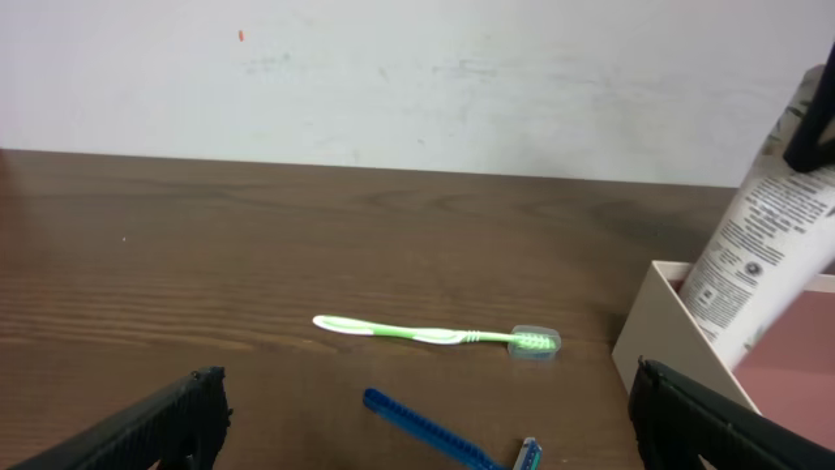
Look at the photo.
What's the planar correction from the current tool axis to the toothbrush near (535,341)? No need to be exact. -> Right 0.09 m, then down 0.14 m.
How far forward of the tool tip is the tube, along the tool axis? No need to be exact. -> Around 0.13 m.
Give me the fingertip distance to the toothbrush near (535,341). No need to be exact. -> Around 0.24 m.
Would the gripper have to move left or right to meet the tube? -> Right.
